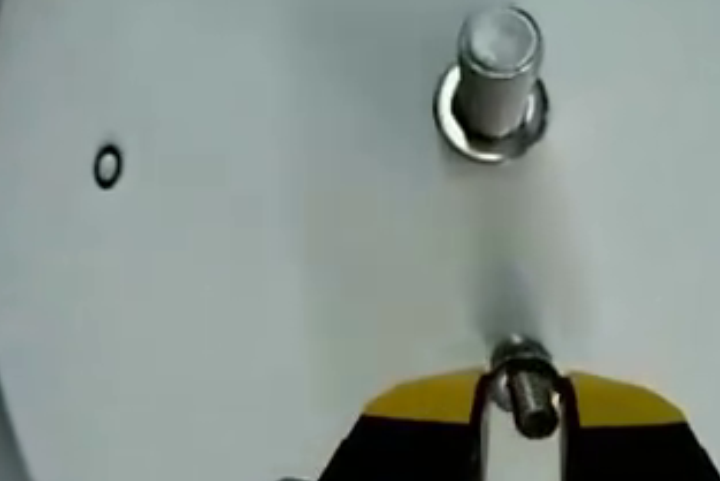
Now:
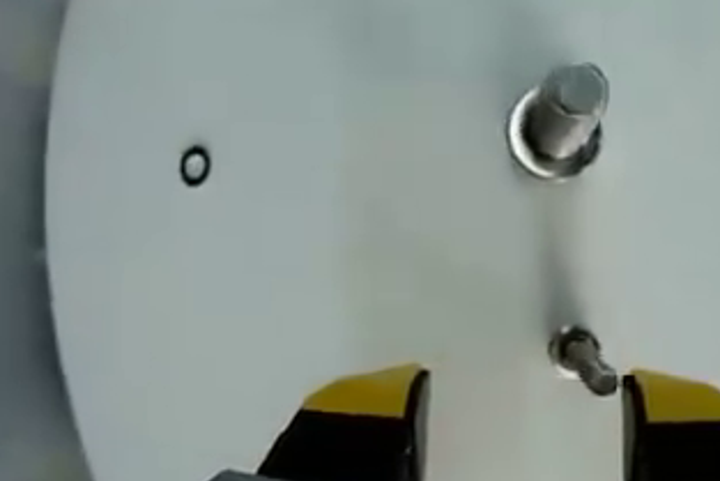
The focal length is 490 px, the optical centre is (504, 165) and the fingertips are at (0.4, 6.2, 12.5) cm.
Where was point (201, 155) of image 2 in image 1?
[113, 154]
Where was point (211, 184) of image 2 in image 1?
[127, 185]
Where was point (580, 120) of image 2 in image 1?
[510, 82]
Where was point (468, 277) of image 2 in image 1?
[399, 278]
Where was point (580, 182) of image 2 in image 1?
[527, 164]
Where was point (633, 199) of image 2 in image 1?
[592, 182]
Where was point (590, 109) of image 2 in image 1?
[518, 64]
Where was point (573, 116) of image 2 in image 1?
[499, 76]
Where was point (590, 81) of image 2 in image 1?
[515, 28]
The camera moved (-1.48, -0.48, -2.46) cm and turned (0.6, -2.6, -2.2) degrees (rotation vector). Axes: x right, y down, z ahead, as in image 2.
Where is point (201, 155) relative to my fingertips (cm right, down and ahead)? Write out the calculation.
In image 1: (113, 154)
Lens distortion: too large to triangulate
Depth by eye ≈ 19.2 cm
Right of the camera ≈ -13.8 cm
Down from the camera ≈ -0.4 cm
Offset = (right, down, depth) − fingertips = (-13.8, -0.4, 19.2) − (0.4, 6.2, 12.5) = (-14.2, -6.6, 6.7) cm
Between the fingers? no
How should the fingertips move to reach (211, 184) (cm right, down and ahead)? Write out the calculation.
In image 1: (127, 185)
Lens distortion: too large to triangulate
Depth by eye ≈ 19.0 cm
Right of the camera ≈ -13.0 cm
Down from the camera ≈ 0.8 cm
Offset = (right, down, depth) − fingertips = (-13.0, 0.8, 19.0) − (0.4, 6.2, 12.5) = (-13.4, -5.4, 6.5) cm
Between the fingers? no
